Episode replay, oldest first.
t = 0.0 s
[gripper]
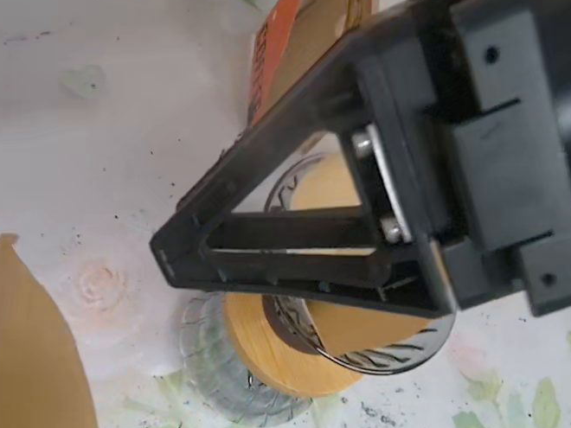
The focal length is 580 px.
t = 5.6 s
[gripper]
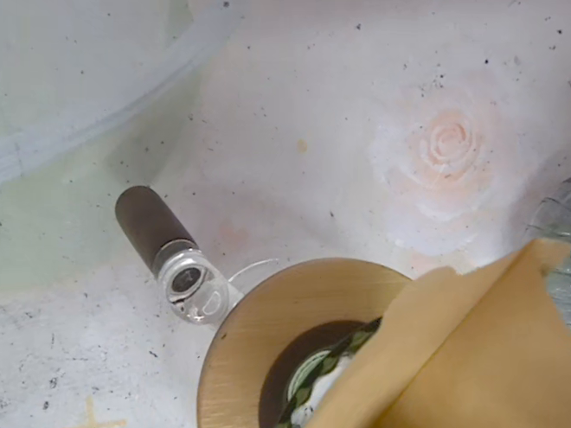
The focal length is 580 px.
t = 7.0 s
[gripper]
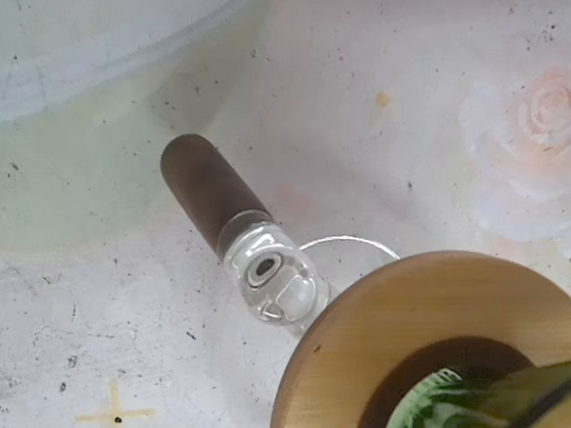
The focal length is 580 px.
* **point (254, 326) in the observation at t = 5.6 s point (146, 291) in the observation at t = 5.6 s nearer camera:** point (254, 326) in the observation at t = 5.6 s
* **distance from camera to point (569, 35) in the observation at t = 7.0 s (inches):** 11.1
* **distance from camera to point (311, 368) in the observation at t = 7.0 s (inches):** 5.6
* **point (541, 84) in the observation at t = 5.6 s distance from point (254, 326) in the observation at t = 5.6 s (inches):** 9.9
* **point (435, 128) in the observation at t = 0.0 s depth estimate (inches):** 5.0
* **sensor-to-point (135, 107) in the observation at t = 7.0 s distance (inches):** 9.9
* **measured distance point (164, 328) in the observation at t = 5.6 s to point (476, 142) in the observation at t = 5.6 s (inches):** 8.0
